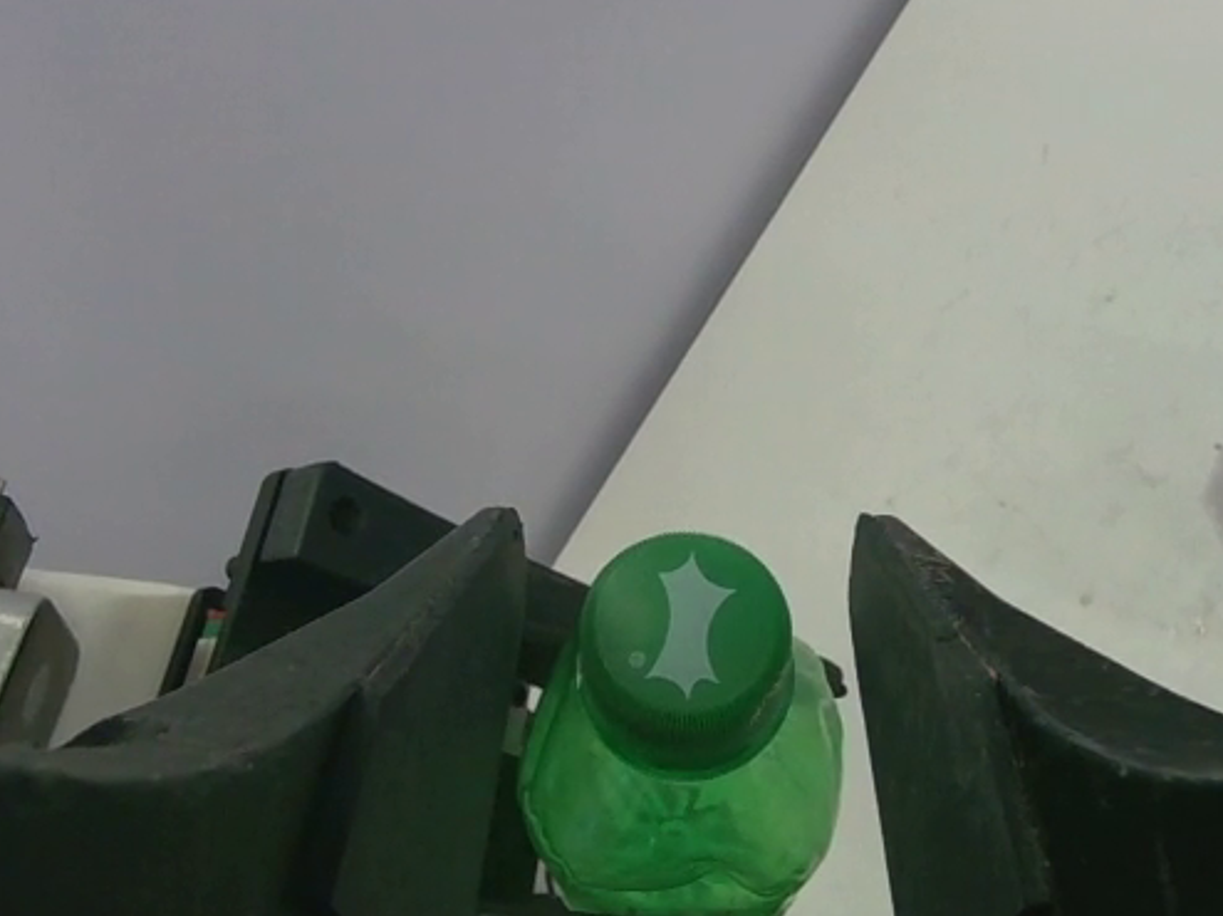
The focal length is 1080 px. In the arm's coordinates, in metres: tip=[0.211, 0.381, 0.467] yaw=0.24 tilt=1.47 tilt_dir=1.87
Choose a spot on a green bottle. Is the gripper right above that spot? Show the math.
Green bottle: at (687, 734)
Spot straight below the gripper: (689, 534)
Error right in the picture ≈ -0.003 m
Error up in the picture ≈ -0.026 m
Picture right, in the arm's axes = (cos(yaw), sin(yaw)) = (cos(0.24), sin(0.24)) = (0.971, 0.238)
Picture up, in the arm's axes = (-sin(yaw), cos(yaw)) = (-0.238, 0.971)
Move = error right * picture right + error up * picture up = -0.003 * (0.971, 0.238) + (-0.026) * (-0.238, 0.971) = (0.003, -0.026) m
Target = tip + move = (0.211, 0.381) + (0.003, -0.026) = (0.214, 0.355) m
Length of the move = sqrt(0.003^2 + (-0.026)^2) = 0.026 m
Lined up (within 0.02 m)? 0.026 >= 0.02, so no
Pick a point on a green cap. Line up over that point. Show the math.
Green cap: at (687, 622)
Spot straight below the gripper: (689, 534)
Error right in the picture ≈ -0.001 m
Error up in the picture ≈ -0.012 m
Picture right, in the arm's axes = (cos(yaw), sin(yaw)) = (cos(0.24), sin(0.24)) = (0.971, 0.238)
Picture up, in the arm's axes = (-sin(yaw), cos(yaw)) = (-0.238, 0.971)
Move = error right * picture right + error up * picture up = -0.001 * (0.971, 0.238) + (-0.012) * (-0.238, 0.971) = (0.002, -0.012) m
Target = tip + move = (0.211, 0.381) + (0.002, -0.012) = (0.213, 0.369) m
Length of the move = sqrt(0.002^2 + (-0.012)^2) = 0.012 m
Lined up before the move (within 0.02 m)? 0.012 < 0.02, so yes
